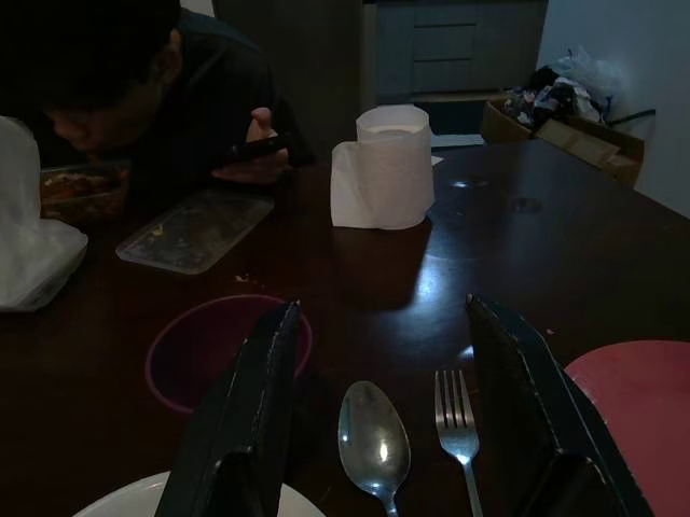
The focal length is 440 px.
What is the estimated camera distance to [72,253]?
41.6 cm

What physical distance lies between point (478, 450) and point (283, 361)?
0.220 metres

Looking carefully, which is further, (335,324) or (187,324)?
(335,324)

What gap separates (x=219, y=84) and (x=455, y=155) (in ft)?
1.159

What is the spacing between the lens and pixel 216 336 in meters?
0.290

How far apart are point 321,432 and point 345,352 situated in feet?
0.231

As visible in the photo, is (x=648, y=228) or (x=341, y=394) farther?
(x=648, y=228)

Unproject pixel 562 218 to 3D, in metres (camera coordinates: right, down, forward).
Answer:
(0.245, -0.045, 0.492)

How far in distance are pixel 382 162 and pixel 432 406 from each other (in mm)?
251

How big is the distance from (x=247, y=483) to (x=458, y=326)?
1.010 ft

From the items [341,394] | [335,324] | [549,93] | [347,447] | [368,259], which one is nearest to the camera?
[347,447]

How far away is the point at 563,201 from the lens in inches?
20.60

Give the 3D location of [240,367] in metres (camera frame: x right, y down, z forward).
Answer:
(-0.019, 0.020, 0.080)

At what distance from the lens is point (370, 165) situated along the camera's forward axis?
452 millimetres

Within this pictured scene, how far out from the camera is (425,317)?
14.40 inches

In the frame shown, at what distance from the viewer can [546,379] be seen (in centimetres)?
7.4

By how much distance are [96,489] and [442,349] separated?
24.2 centimetres

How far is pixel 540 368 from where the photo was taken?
0.076 m

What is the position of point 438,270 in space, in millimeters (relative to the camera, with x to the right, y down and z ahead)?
(89, 12, 419)

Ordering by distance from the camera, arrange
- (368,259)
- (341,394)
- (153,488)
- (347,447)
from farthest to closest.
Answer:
(368,259)
(341,394)
(347,447)
(153,488)

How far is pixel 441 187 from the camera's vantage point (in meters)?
0.567

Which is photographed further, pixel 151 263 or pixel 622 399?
pixel 151 263

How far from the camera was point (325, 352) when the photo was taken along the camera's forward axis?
334 millimetres
